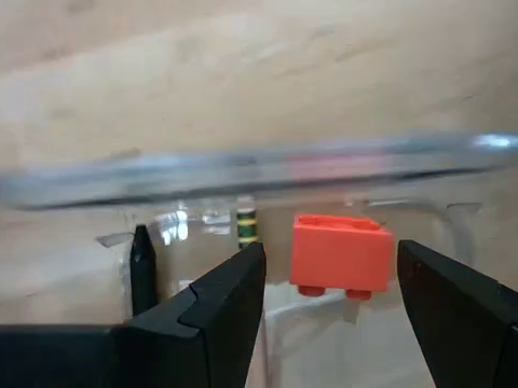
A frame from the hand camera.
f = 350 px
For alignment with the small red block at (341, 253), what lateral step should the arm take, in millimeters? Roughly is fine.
right: 2
